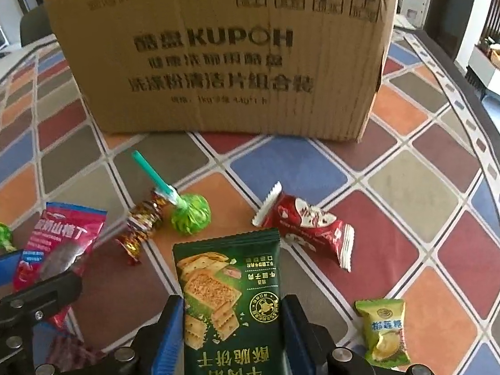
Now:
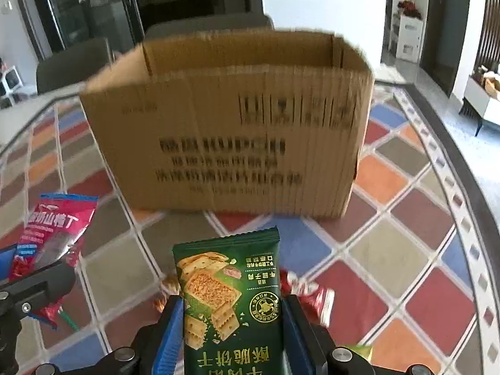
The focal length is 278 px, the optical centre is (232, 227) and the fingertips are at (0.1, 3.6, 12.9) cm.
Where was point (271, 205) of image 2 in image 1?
[272, 120]
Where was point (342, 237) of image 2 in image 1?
[360, 164]
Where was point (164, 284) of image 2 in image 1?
[133, 215]
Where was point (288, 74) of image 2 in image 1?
out of view
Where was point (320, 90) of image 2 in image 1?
out of view
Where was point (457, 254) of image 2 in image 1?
[486, 201]
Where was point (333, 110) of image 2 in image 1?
out of view
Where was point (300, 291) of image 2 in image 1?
[313, 221]
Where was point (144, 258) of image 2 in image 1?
[114, 189]
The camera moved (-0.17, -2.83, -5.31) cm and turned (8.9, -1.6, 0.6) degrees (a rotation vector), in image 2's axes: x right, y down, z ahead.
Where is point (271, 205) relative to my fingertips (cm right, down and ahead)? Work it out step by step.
In image 1: (272, 120)
Lens distortion: too large to triangulate
Depth by eye ≈ 25.8 cm
Right of the camera = (x − centre x) × depth ÷ focal length = (271 − 232) × 25.8 ÷ 278 = 3.6 cm
Down from the camera = (y − centre y) × depth ÷ focal length = (205 − 227) × 25.8 ÷ 278 = -2.0 cm
From the fingertips = (right, down, depth) − fingertips = (3.6, -2.0, 25.8) − (0.1, 3.6, 12.9) = (3.5, -5.6, 12.9) cm
Is that point where the fingertips would close? no
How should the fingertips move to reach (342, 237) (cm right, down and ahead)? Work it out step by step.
In image 1: (360, 164)
Lens distortion: too large to triangulate
Depth by eye ≈ 25.1 cm
Right of the camera ≈ 10.6 cm
Down from the camera ≈ 0.9 cm
From the fingertips = (right, down, depth) − fingertips = (10.6, 0.9, 25.1) − (0.1, 3.6, 12.9) = (10.5, -2.7, 12.2) cm
Is that point where the fingertips would close? no
